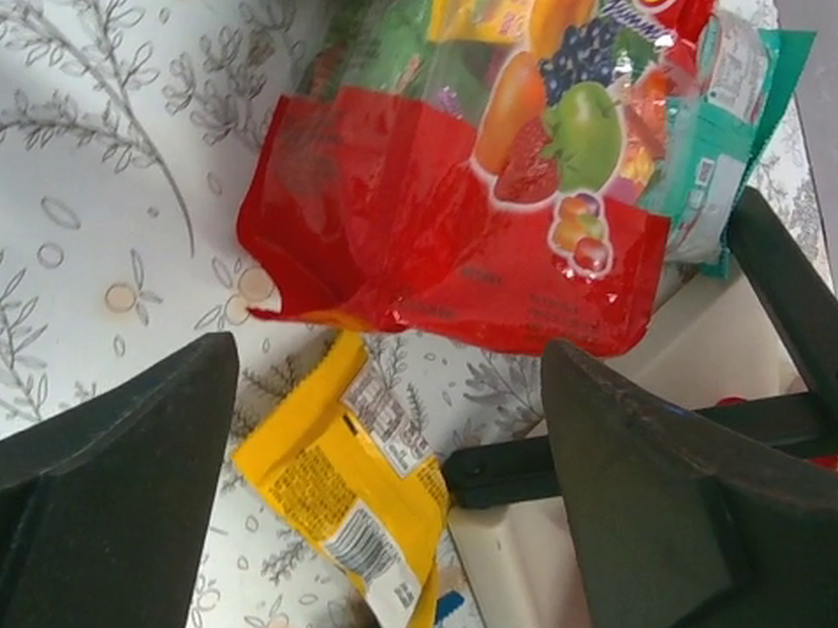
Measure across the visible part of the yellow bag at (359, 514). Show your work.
Actual span ≈ 5.2 cm
Edges: (319, 549), (430, 454)
Span in pixels = √((430 − 319)² + (549 − 454)²) = 146 px
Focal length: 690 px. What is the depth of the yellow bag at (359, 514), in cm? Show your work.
Depth = focal length × actual span ÷ span in pixels = 690 × 5.2 ÷ 146 = 24.6 cm
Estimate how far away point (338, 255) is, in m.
0.164
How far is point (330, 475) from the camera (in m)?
0.230
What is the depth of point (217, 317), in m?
0.214
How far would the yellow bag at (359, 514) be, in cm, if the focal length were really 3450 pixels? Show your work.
Depth = focal length × actual span ÷ span in pixels = 3450 × 5.2 ÷ 146 = 122.9 cm
